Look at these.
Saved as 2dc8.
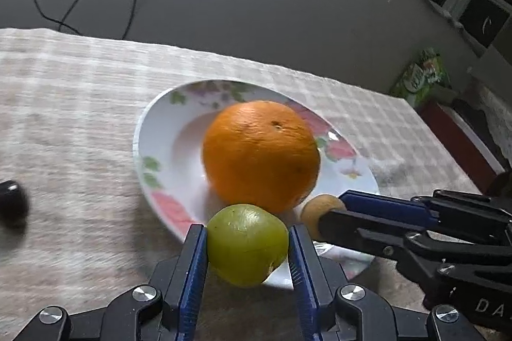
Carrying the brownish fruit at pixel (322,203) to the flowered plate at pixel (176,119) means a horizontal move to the left in the frame.
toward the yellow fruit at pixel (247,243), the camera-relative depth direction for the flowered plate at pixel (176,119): closer
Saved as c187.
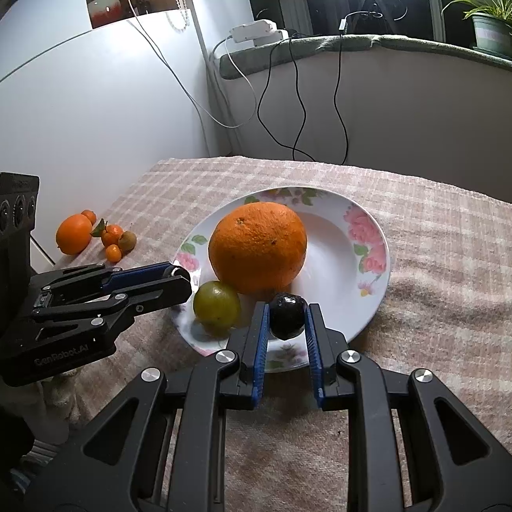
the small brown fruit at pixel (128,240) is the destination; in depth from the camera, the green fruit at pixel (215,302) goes farther
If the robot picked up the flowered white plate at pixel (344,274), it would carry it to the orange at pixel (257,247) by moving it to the left in the frame.
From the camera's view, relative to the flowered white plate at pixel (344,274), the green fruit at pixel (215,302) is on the left.
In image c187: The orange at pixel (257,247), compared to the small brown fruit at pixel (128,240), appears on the right side in the image.
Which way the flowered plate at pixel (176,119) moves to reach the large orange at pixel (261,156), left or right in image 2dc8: right.
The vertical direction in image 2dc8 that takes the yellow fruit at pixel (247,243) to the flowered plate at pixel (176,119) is up.
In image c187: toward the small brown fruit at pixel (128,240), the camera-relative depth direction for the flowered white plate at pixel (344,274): farther
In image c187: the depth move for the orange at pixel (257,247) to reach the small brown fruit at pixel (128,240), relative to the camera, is farther
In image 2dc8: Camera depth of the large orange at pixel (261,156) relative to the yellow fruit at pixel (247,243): farther.
